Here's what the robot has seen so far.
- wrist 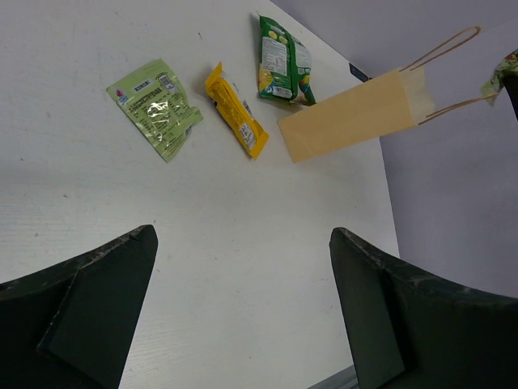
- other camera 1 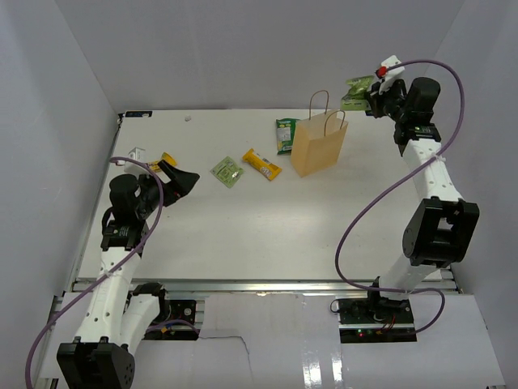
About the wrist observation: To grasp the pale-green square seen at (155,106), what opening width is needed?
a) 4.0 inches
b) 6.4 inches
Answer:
a
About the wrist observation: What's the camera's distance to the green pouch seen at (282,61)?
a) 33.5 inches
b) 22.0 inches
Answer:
b
